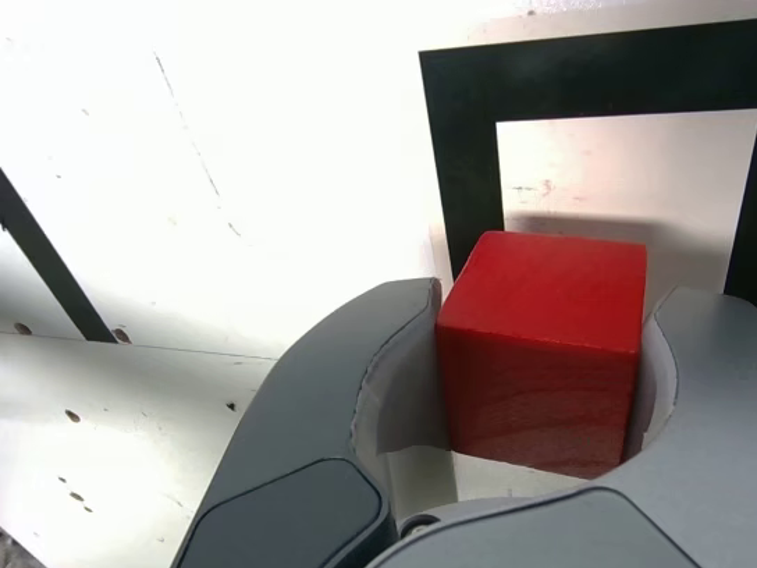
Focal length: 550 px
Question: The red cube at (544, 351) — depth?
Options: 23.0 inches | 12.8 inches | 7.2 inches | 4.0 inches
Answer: 4.0 inches

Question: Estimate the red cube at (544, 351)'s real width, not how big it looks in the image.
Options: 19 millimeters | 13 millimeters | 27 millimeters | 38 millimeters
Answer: 38 millimeters

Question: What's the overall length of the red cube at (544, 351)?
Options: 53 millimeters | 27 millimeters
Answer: 53 millimeters

